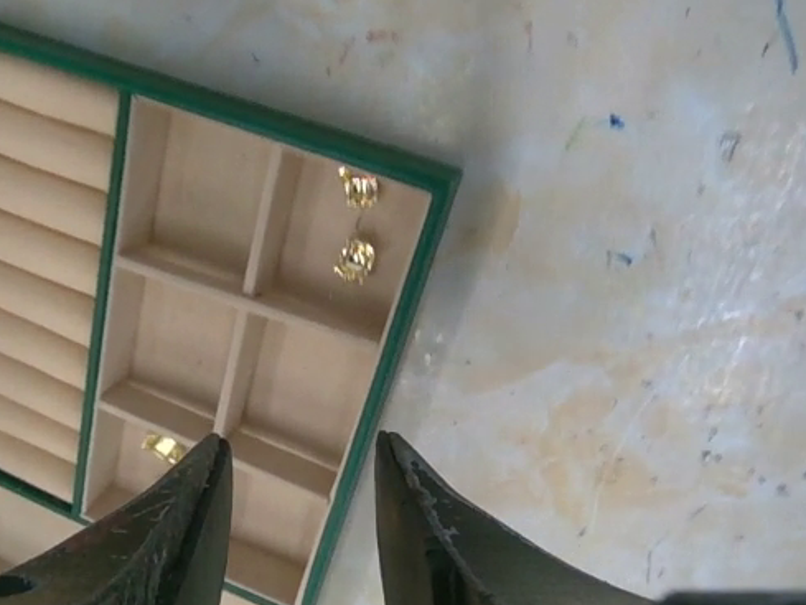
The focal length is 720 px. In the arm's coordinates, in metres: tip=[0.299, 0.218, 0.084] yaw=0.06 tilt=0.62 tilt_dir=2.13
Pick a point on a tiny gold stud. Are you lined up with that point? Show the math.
Tiny gold stud: at (353, 269)
Going straight down, the gripper lands at: (363, 368)
Offset right in the picture ≈ -0.009 m
Offset up in the picture ≈ 0.024 m
Picture right, in the arm's axes = (cos(yaw), sin(yaw)) = (cos(0.06), sin(0.06)) = (0.998, 0.060)
Picture up, in the arm's axes = (-sin(yaw), cos(yaw)) = (-0.060, 0.998)
Move = offset right · picture right + offset up · picture up = -0.009 · (0.998, 0.060) + 0.024 · (-0.060, 0.998) = (-0.010, 0.023) m
Target = tip + move = (0.299, 0.218) + (-0.010, 0.023) = (0.289, 0.241) m
Length of the move = √((-0.010)² + 0.023²) = 0.025 m
Lined up (within 0.02 m)? 0.025 ≥ 0.02, so no
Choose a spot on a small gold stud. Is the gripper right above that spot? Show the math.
Small gold stud: at (164, 445)
Going straight down, the gripper lands at: (363, 368)
Offset right in the picture ≈ -0.074 m
Offset up in the picture ≈ -0.043 m
Picture right, in the arm's axes = (cos(yaw), sin(yaw)) = (cos(0.06), sin(0.06)) = (0.998, 0.060)
Picture up, in the arm's axes = (-sin(yaw), cos(yaw)) = (-0.060, 0.998)
Move = offset right · picture right + offset up · picture up = -0.074 · (0.998, 0.060) + (-0.043) · (-0.060, 0.998) = (-0.071, -0.047) m
Target = tip + move = (0.299, 0.218) + (-0.071, -0.047) = (0.228, 0.171) m
Length of the move = √((-0.071)² + (-0.047)²) = 0.085 m
Lined up (within 0.02 m)? 0.085 ≥ 0.02, so no
